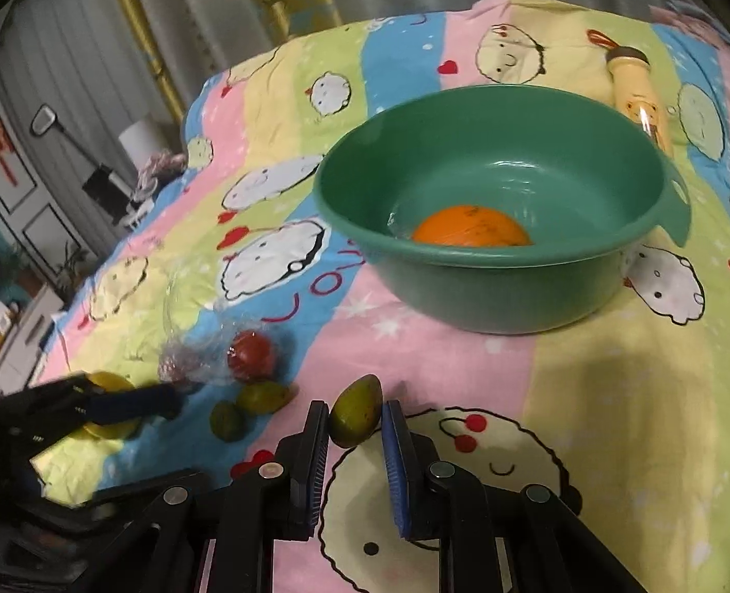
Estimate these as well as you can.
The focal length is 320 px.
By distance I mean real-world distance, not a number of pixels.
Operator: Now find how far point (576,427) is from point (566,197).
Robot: ~17.3 centimetres
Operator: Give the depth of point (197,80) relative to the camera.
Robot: Roughly 78.7 centimetres.
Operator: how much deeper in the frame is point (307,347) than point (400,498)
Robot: Point (307,347) is farther by 11.5 centimetres.
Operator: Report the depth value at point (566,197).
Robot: About 19.9 centimetres from the camera.
